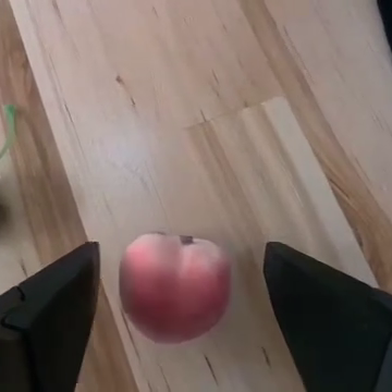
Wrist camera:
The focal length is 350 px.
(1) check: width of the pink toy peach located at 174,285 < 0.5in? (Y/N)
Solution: N
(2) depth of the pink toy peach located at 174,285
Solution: 9.3cm
